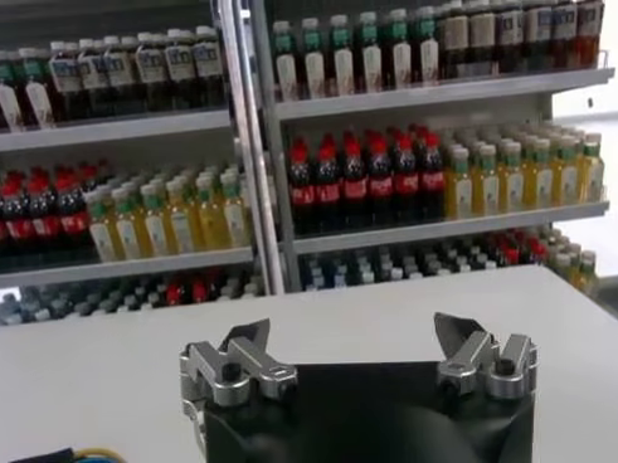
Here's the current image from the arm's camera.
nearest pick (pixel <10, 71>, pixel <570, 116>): pixel <10, 71>
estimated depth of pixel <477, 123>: 139.3 centimetres
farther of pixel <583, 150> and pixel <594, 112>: pixel <594, 112>
